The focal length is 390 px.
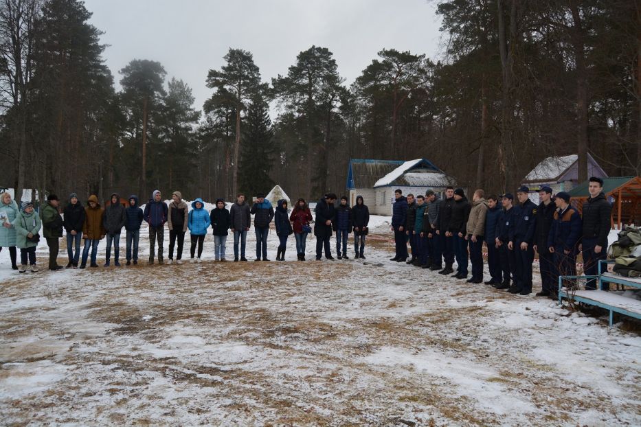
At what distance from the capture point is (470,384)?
322 centimetres

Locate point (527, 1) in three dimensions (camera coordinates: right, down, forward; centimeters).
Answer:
(600, -617, 1140)

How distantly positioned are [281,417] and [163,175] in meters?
43.4

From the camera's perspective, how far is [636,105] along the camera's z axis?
889 inches

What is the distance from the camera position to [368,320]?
5.07 m

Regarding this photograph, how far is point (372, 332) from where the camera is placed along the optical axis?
4570 mm

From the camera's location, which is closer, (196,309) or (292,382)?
(292,382)

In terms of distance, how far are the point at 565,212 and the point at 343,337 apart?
13.3 ft

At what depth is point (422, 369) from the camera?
351 cm

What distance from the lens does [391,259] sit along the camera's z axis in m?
11.2

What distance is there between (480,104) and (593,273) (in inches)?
437

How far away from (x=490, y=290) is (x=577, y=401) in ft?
14.0

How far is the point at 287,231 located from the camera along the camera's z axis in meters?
10.7

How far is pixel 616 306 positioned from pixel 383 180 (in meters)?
29.5

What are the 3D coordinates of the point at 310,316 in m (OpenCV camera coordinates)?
(-0.14, 1.39, 5.28)

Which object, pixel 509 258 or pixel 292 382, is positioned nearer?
pixel 292 382

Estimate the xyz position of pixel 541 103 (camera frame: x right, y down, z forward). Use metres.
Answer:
(6.87, -3.43, 12.21)

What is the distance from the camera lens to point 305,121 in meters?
38.1

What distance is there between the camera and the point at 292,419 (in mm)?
2629

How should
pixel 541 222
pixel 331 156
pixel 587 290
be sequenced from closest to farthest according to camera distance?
1. pixel 587 290
2. pixel 541 222
3. pixel 331 156

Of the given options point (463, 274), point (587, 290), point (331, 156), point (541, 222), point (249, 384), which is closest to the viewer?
point (249, 384)

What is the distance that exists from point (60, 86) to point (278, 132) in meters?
30.2
